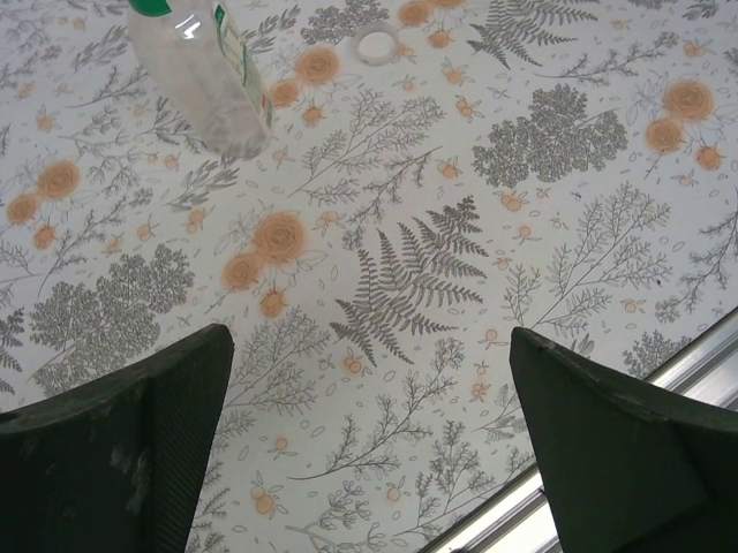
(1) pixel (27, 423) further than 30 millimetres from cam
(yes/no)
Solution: yes
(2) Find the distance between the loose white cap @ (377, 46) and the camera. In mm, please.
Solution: approx. 421 millimetres
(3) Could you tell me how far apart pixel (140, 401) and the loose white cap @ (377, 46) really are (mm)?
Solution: approx. 412 millimetres
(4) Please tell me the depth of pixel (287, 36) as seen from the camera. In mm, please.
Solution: approx. 434 millimetres
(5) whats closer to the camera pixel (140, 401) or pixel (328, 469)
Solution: pixel (140, 401)
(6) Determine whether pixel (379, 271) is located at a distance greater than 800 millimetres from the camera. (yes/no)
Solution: no
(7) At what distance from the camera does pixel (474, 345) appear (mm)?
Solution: approx. 343 millimetres
